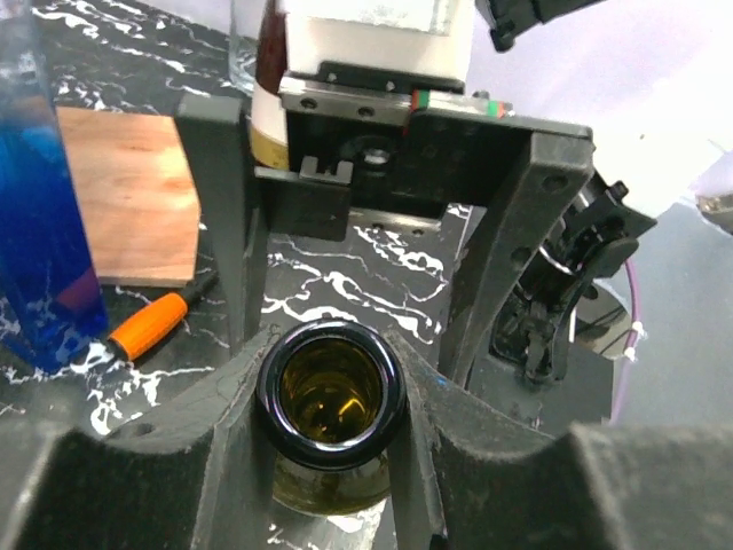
(1) Which is closer to the camera if you compare the spot at pixel column 501, row 150 and the tall blue bottle at column 12, row 195?
Options: the spot at pixel column 501, row 150 | the tall blue bottle at column 12, row 195
Solution: the spot at pixel column 501, row 150
(2) The spot at pixel column 527, row 314 — depth?
Options: 0.169 m | 0.283 m | 0.474 m
Solution: 0.474 m
(3) In this image, which is closer: the spot at pixel column 504, row 32 or the spot at pixel column 255, row 414?
Options: the spot at pixel column 504, row 32 | the spot at pixel column 255, row 414
Solution: the spot at pixel column 255, row 414
